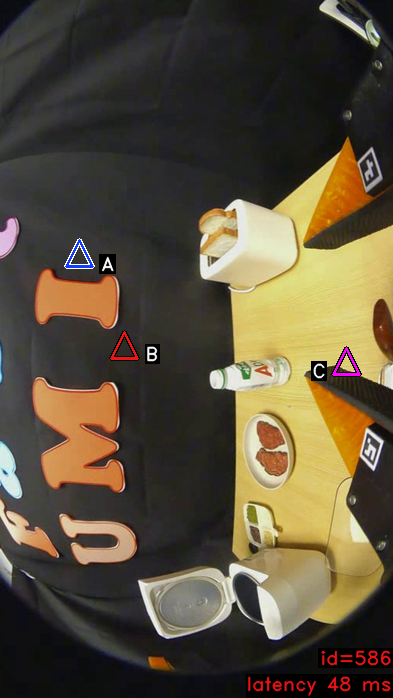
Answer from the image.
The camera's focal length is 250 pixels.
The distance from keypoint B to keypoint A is 32 centimeters.
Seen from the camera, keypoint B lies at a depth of 67 centimeters.
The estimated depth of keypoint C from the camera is 35 centimeters.
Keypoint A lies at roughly 61 centimeters from the camera.
